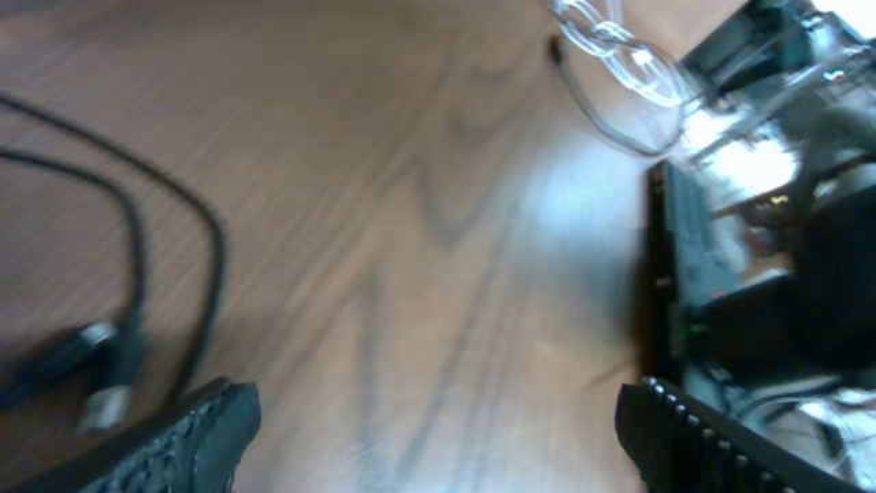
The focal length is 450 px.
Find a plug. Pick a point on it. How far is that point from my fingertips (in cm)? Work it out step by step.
Where the fingertips would meet: at (437, 404), depth ≈ 9.5 cm
Plug: at (123, 354), depth ≈ 16.4 cm
Forward = object depth − fingertip depth = 16.4 − 9.5 = 6.9 cm
Right of the fingertips ≈ -11.7 cm
Down from the fingertips ≈ 0.6 cm
Total distance = √(forward² + right² + down²) = √(6.9² + (-11.7)² + 0.6²) = 13.6 cm
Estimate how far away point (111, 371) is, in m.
0.159
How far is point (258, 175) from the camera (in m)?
0.228
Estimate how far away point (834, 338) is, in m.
0.225
